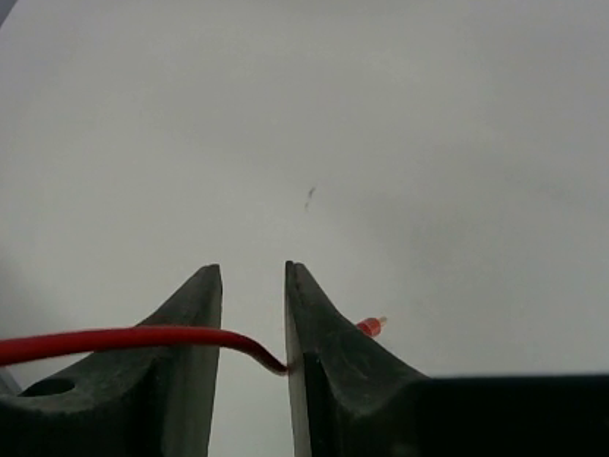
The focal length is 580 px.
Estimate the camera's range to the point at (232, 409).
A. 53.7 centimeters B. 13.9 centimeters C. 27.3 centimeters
C
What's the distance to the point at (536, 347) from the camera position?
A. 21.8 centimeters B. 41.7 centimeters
A
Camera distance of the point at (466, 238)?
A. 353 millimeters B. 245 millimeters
B
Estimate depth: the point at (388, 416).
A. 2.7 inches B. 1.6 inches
B
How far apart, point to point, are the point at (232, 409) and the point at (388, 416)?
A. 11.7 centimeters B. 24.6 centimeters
B
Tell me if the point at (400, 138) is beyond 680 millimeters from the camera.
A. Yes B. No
B
